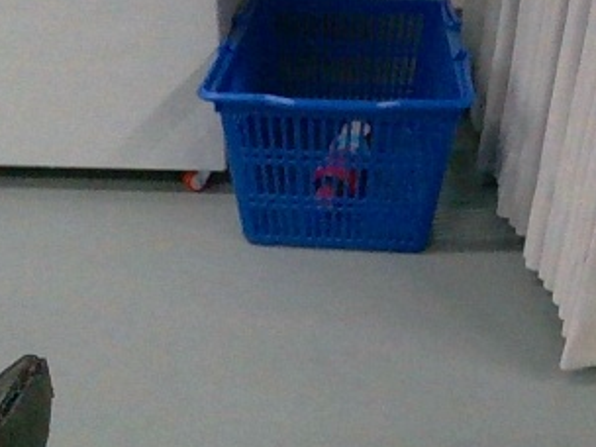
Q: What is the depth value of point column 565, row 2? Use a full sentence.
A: Relative to the camera, point column 565, row 2 sits at a depth of 85.9 cm.
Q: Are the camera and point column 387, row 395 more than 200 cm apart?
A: no
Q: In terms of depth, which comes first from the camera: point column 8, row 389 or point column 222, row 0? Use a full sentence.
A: Comparing how far point column 8, row 389 and point column 222, row 0 are from the camera, the nearer is point column 8, row 389.
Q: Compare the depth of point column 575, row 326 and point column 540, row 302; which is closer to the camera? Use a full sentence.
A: The nearer to the camera, of point column 575, row 326 and point column 540, row 302, is point column 575, row 326.
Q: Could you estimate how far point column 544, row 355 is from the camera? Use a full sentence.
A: The distance between the lens and point column 544, row 355 is 91.3 cm.
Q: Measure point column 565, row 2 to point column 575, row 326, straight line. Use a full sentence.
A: A string stretched from point column 565, row 2 to point column 575, row 326 would measure 35.7 cm.
